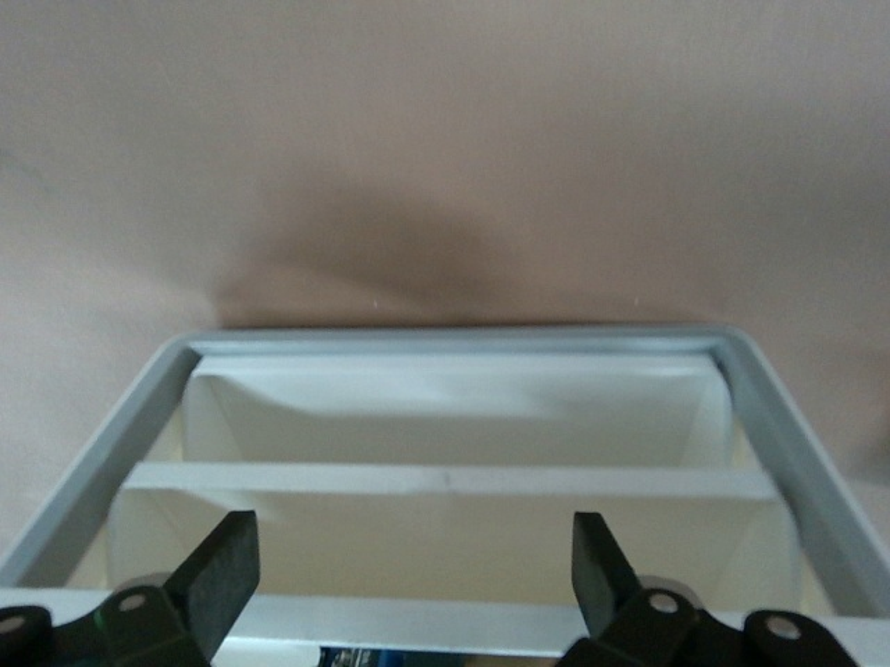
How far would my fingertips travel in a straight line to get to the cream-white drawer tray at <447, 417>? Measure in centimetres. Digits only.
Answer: 11.1
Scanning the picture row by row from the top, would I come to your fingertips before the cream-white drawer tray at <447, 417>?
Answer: no
